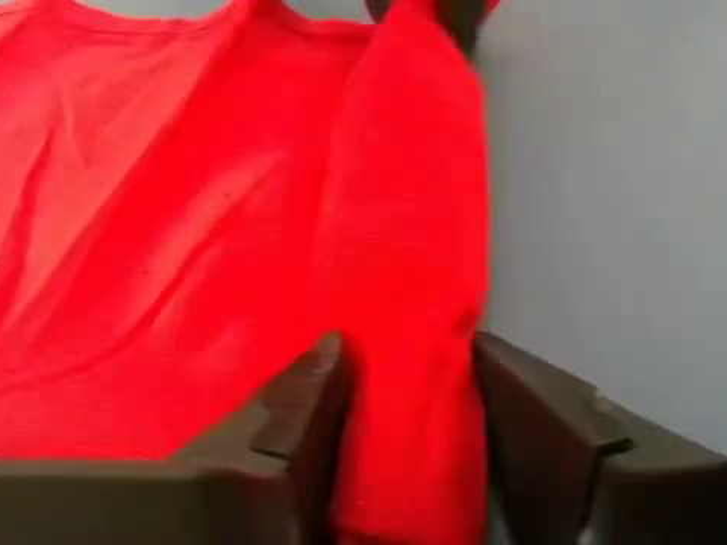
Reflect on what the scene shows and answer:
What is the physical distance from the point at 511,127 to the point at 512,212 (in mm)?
36

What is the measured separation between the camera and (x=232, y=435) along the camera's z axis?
63 mm

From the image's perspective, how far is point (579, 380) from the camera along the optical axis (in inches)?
3.13

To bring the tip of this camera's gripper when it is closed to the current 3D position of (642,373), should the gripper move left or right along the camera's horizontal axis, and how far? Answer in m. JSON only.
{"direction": "right", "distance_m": 0.047}

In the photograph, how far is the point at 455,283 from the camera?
11.8cm

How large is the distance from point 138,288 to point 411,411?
105 mm

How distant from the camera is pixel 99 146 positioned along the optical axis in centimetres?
18.8

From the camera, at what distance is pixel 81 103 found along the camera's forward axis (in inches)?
7.89

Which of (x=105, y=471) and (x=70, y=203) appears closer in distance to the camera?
(x=105, y=471)

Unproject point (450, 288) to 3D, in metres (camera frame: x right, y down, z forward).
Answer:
(0.021, 0.004, 0.117)

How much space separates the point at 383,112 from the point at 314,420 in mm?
100

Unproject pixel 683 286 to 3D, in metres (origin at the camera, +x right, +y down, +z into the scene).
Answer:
(0.071, 0.003, 0.108)

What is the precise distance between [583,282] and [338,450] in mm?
67

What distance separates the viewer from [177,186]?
0.578 ft

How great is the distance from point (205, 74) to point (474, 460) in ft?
0.572

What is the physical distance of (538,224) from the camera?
0.410 feet

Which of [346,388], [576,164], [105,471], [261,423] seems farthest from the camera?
[576,164]

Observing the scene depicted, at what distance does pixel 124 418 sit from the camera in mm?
138

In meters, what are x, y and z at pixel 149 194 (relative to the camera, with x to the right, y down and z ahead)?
(-0.077, -0.028, 0.174)

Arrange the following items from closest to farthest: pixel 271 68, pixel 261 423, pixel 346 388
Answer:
pixel 261 423
pixel 346 388
pixel 271 68

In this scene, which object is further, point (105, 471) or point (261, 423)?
point (261, 423)

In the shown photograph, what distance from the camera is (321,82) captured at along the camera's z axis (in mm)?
191

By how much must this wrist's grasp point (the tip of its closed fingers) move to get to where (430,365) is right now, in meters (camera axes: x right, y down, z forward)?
(0.005, -0.001, -0.005)

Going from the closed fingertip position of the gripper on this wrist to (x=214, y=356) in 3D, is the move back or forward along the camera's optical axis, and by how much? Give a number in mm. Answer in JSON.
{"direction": "forward", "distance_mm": 35}

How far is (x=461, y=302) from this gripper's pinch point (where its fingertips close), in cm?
2.0

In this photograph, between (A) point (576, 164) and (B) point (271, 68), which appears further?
(B) point (271, 68)

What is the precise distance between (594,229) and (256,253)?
0.329 feet
